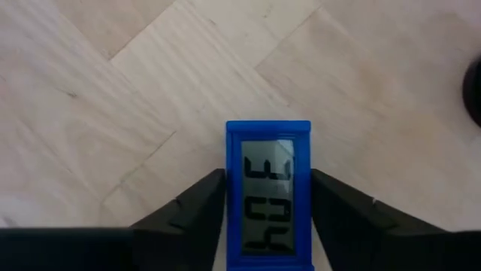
the grey number display at [268, 150] distance to camera (centimetres): 9.7
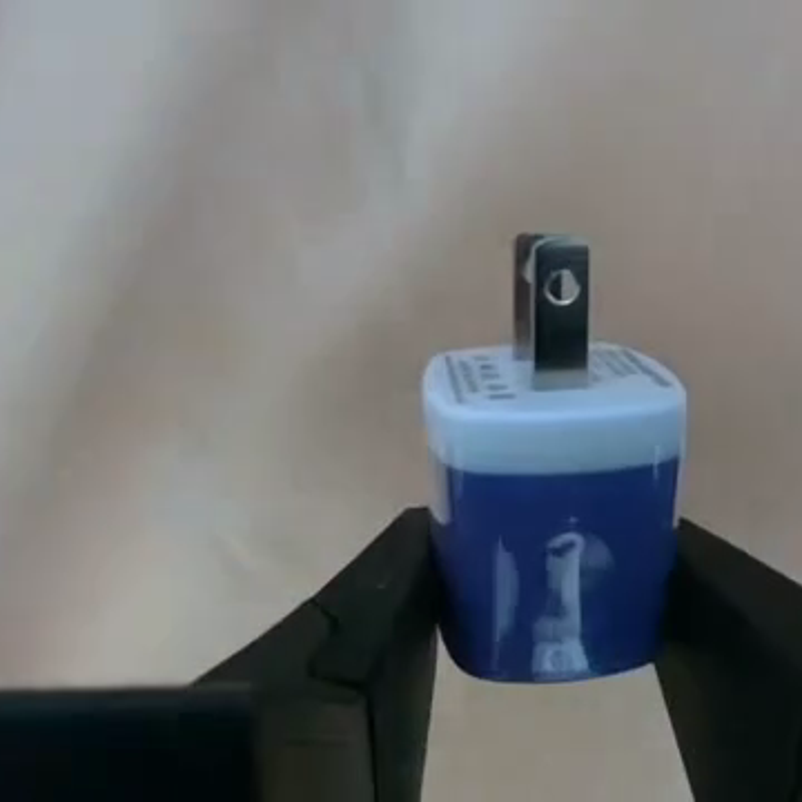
the blue-and-white plug block at [555, 524] distance to camera (centimetres): 8.0
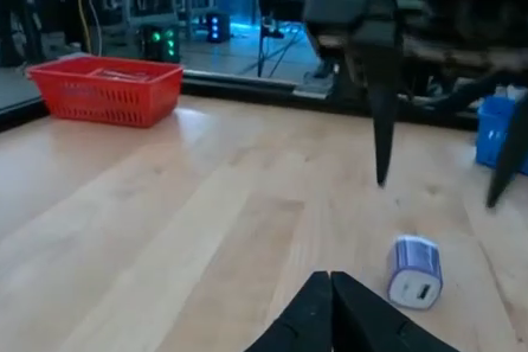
the block at [416, 273] distance to camera (centimetres): 21.9
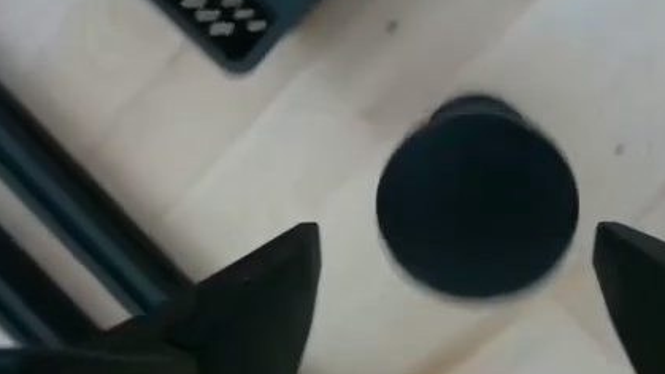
the black round roll at [478, 195] distance to camera (centimetres): 10.7
